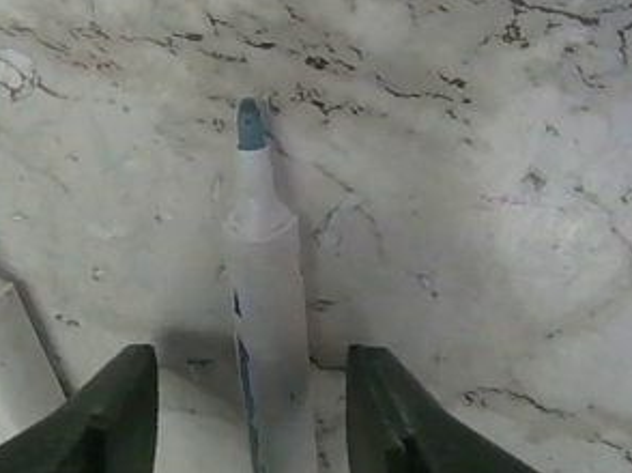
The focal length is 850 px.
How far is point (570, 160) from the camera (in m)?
0.134
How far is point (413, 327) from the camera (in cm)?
15.0
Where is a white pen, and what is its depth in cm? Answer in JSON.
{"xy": [261, 226], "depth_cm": 14.3}
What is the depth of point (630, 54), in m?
0.126
